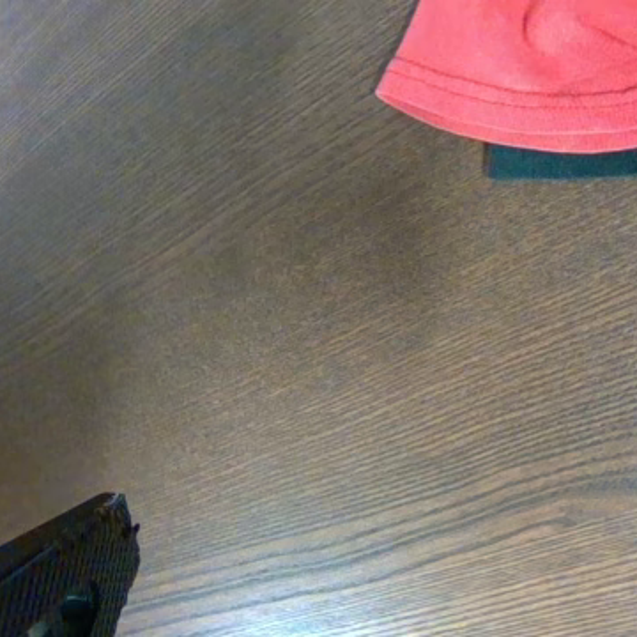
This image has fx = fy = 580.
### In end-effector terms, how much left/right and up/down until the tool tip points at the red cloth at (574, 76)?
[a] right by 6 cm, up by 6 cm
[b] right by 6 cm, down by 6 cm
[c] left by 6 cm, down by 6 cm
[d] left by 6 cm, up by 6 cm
a

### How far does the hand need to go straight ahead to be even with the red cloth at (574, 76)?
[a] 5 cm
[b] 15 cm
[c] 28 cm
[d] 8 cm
b

